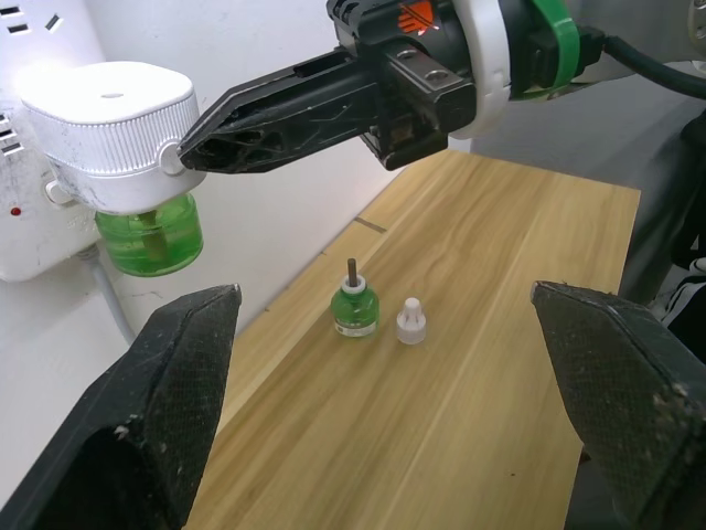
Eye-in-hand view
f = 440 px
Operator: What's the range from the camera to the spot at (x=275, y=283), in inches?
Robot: approx. 17.3 inches
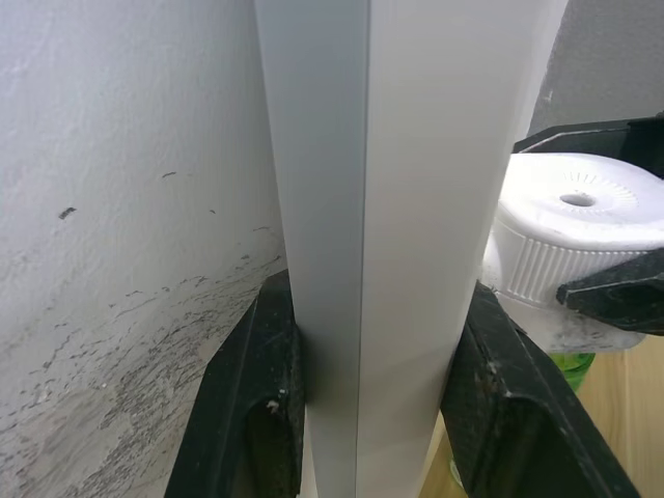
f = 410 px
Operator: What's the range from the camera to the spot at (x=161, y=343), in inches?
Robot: approx. 3.8 inches
